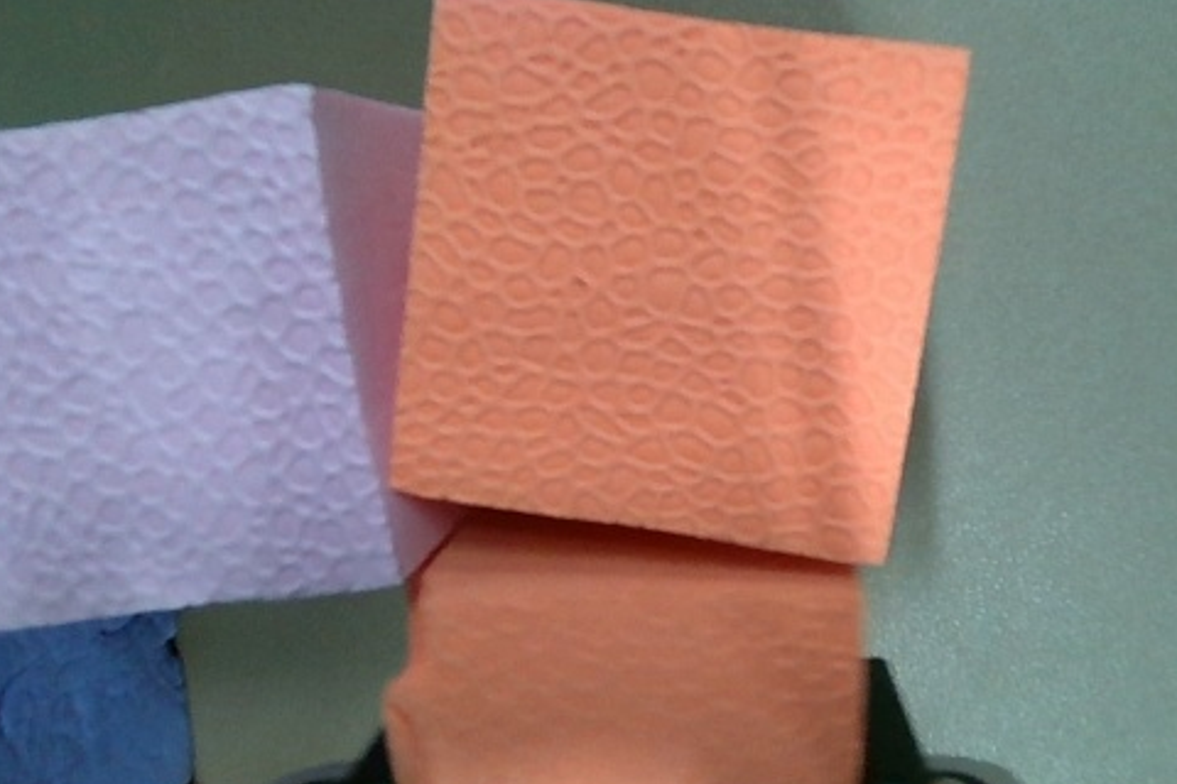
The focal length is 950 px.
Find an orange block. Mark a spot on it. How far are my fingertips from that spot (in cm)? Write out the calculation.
Where the fingertips would meet: at (657, 694), depth ~ 16.4 cm
Orange block: at (628, 738), depth ~ 11.4 cm
Forward = object depth - fingertip depth = 11.4 - 16.4 = -5.0 cm
Right of the fingertips ~ 0.0 cm
Down from the fingertips ~ -1.3 cm
Distance = sqrt(forward**2 + right**2 + down**2) = sqrt((-5.0)**2 + 0.0**2 + (-1.3)**2) = 5.2 cm
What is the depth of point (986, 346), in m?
0.168
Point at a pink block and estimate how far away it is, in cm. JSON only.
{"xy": [150, 358], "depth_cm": 10.7}
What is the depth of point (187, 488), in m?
0.109
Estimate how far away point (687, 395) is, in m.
0.108
